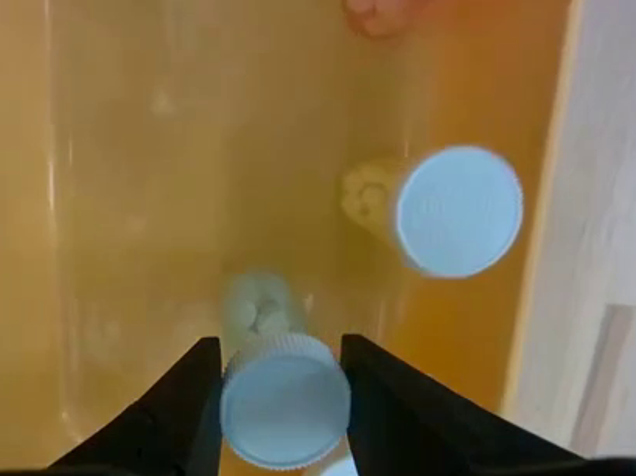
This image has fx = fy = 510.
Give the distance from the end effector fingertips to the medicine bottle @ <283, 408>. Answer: 1.4 centimeters
